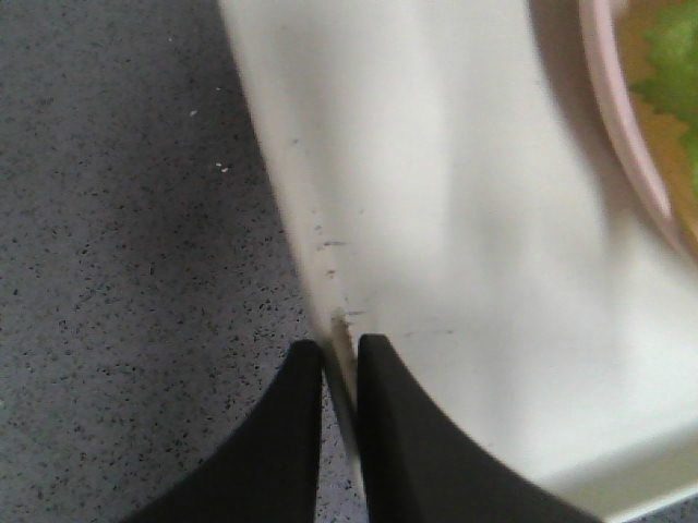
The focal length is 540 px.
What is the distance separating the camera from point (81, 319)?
283 millimetres

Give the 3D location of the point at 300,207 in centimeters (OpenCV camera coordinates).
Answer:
(-0.9, -0.7, 13.4)

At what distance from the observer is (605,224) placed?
0.14m

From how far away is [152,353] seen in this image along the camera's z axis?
278 mm

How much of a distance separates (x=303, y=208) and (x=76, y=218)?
8.31 inches

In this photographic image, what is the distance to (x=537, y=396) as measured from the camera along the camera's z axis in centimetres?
13.6

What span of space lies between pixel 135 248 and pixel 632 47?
0.818 feet

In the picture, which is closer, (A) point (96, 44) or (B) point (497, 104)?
(B) point (497, 104)

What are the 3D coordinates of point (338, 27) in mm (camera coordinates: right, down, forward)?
(0, -50, 131)

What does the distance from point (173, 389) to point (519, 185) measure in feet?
0.69

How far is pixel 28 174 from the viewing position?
30.1 cm

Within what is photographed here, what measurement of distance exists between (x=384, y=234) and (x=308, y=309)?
0.537ft

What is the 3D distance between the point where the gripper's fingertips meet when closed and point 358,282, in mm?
23

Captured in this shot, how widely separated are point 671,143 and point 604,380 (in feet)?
0.20

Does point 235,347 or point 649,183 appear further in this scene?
point 235,347

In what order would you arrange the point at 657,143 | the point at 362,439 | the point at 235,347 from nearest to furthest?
the point at 362,439
the point at 657,143
the point at 235,347

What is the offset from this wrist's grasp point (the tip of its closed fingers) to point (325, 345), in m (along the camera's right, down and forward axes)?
(-0.003, -0.002, 0.014)

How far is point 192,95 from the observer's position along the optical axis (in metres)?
0.32

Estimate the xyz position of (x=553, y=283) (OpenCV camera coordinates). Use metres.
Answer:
(0.054, 0.012, 0.135)

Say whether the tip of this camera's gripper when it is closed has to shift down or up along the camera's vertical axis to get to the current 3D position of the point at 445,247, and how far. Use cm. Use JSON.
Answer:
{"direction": "up", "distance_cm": 2.7}

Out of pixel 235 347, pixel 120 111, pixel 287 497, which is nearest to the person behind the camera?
pixel 287 497

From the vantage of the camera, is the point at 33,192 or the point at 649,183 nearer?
the point at 649,183

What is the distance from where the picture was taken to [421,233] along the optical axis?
134 millimetres

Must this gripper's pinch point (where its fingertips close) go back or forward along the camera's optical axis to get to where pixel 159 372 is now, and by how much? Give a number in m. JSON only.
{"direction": "forward", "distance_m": 0.156}

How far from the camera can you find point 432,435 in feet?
0.26

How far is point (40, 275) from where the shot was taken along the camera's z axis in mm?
289

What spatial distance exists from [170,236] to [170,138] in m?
0.06
